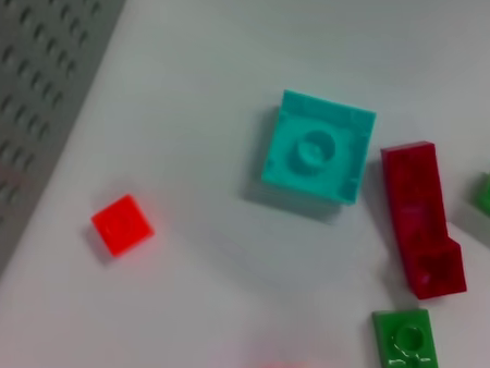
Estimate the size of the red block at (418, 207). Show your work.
Physical span ≈ 4.8 cm
Opposite edges: (403, 146), (441, 295)
Span in the image = sqrt((441 - 403)^2 + (295 - 146)^2) = 154 px
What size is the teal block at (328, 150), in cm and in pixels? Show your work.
Physical span ≈ 3.1 cm
Opposite edges: (273, 135), (364, 160)
Span in the image = sqrt((364 - 273)^2 + (160 - 135)^2) = 94 px
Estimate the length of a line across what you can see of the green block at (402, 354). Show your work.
Physical span ≈ 1.6 cm
Opposite edges: (381, 359), (434, 349)
Span in the image = sqrt((434 - 381)^2 + (359 - 349)^2) = 54 px
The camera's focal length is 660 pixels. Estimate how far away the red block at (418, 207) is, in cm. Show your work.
Depth = focal length * physical span / span in the image = 660 * 4.8 / 154 = 20.6 cm
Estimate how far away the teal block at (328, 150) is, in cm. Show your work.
Depth = focal length * physical span / span in the image = 660 * 3.1 / 94 = 21.8 cm
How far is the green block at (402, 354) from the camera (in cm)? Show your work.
Depth = focal length * physical span / span in the image = 660 * 1.6 / 54 = 19.6 cm
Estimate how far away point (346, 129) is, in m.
0.223
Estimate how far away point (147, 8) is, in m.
0.240
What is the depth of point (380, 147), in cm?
22.8
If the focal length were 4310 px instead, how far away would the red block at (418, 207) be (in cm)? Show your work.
Depth = focal length * physical span / span in the image = 4310 * 4.8 / 154 = 134.3 cm
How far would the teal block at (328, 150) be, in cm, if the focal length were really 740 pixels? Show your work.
Depth = focal length * physical span / span in the image = 740 * 3.1 / 94 = 24.4 cm
